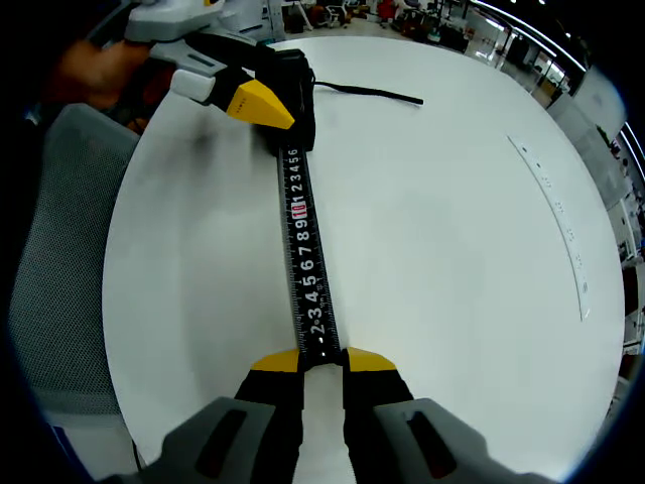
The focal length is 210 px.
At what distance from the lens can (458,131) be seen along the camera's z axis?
19.3cm

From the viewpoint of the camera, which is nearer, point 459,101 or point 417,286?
point 417,286

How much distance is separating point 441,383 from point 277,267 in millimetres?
147

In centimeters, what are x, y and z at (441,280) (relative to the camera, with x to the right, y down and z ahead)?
(8.6, 2.3, 13.8)

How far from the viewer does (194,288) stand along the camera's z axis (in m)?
0.140

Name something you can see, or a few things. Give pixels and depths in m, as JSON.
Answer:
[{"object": "case", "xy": [293, 85], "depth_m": 0.121}, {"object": "dark blade", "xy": [304, 257], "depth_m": 0.128}]

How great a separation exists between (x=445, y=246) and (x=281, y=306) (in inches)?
5.10

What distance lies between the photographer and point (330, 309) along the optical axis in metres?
0.118

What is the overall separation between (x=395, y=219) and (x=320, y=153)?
0.088m

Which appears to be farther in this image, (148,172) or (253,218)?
(148,172)

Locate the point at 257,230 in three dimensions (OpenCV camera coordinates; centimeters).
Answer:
(-5.1, -1.4, 15.5)

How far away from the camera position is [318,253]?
0.129 metres

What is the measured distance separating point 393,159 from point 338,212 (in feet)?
0.252

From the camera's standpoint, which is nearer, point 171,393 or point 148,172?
point 171,393

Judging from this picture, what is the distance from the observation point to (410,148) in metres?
0.180

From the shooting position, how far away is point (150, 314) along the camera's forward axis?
0.133 metres

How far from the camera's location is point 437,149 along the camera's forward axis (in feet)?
0.591

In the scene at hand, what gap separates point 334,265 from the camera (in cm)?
14.4
